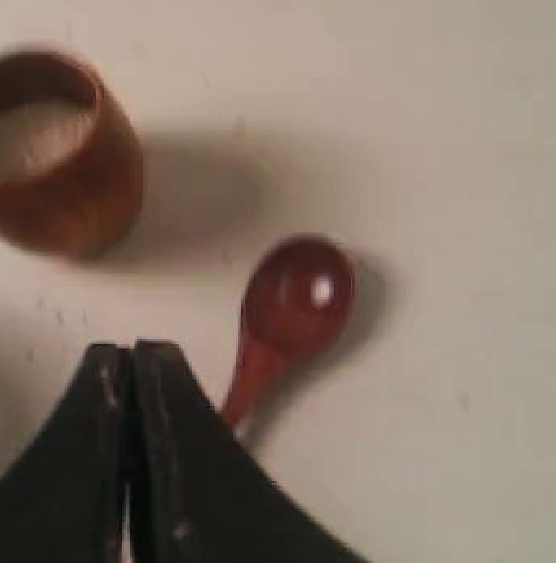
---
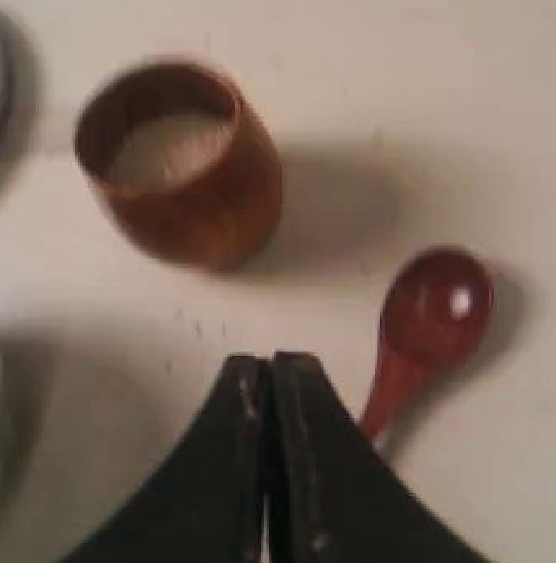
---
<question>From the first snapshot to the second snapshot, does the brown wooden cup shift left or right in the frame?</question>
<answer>Right</answer>
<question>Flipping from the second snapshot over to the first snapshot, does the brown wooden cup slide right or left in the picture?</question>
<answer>Left</answer>
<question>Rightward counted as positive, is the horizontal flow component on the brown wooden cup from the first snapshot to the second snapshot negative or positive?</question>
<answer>Positive</answer>
